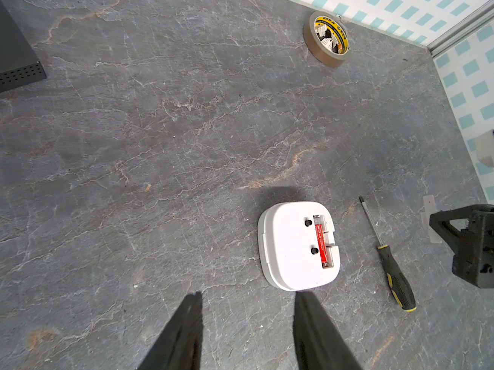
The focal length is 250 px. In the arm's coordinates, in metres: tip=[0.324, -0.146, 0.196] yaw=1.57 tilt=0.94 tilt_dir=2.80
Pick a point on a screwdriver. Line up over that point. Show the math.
Screwdriver: at (399, 284)
Spot straight below the gripper: (167, 291)
Offset right in the picture ≈ 0.310 m
Offset up in the picture ≈ 0.002 m
Picture right, in the arm's axes = (cos(yaw), sin(yaw)) = (cos(1.57), sin(1.57)) = (0.001, 1.000)
Picture up, in the arm's axes = (-sin(yaw), cos(yaw)) = (-1.000, 0.001)
Move = offset right × picture right + offset up × picture up = 0.310 × (0.001, 1.000) + 0.002 × (-1.000, 0.001) = (-0.002, 0.310) m
New position = tip + move = (0.324, -0.146) + (-0.002, 0.310) = (0.322, 0.164) m
Length of the move = √((-0.002)² + 0.310²) = 0.310 m
Lined up before the move (within 0.02 m)? 0.310 ≥ 0.02, so no
